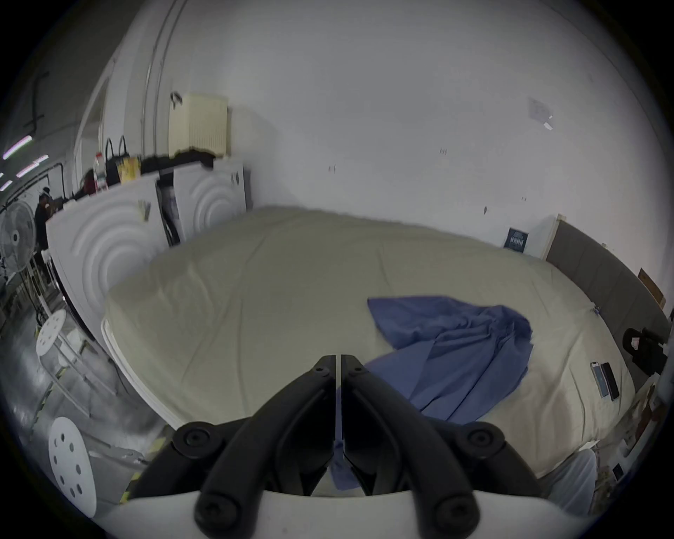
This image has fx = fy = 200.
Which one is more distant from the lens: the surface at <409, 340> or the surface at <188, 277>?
The surface at <188, 277>

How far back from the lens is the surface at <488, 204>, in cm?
95.2 centimeters

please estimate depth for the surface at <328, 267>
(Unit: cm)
59.6 centimeters

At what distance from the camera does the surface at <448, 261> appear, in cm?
68.1 centimeters

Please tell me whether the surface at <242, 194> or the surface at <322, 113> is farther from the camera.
The surface at <242, 194>

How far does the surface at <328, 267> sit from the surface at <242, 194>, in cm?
100.5 centimeters

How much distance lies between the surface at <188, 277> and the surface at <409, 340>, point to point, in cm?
62.1 centimeters

